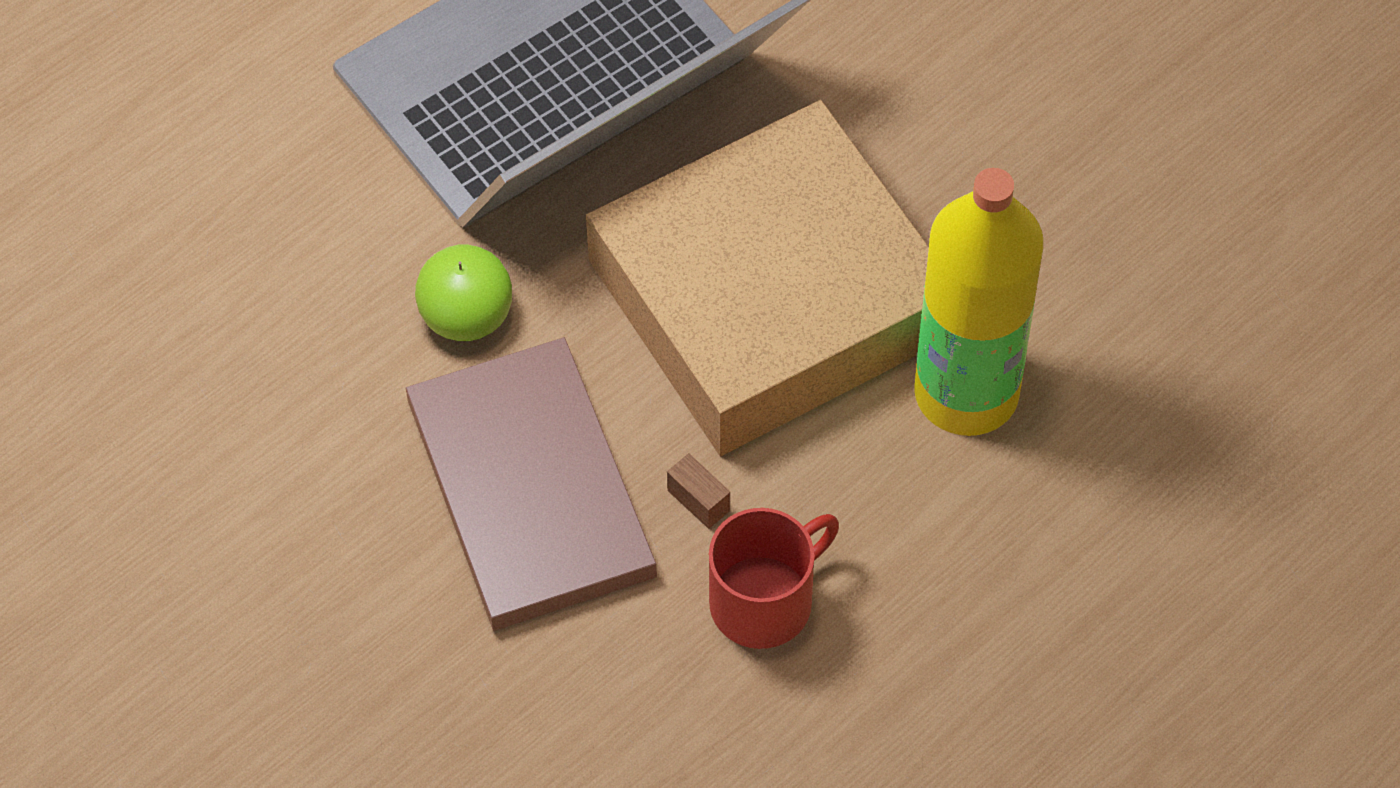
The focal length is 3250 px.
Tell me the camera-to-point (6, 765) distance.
2.55 m.
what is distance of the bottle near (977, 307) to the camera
2.51 m.
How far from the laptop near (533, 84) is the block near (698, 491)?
0.44 m.
